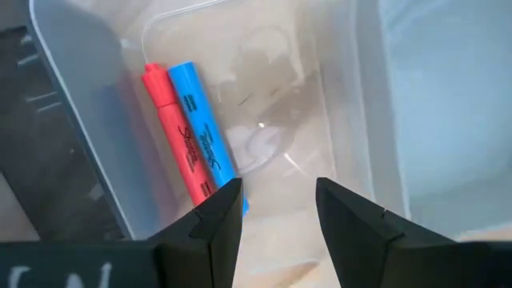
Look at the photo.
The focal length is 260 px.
- jaw alignment to the red marker at <173, 137> (centimeters; positive means left and up): [+7, +0]
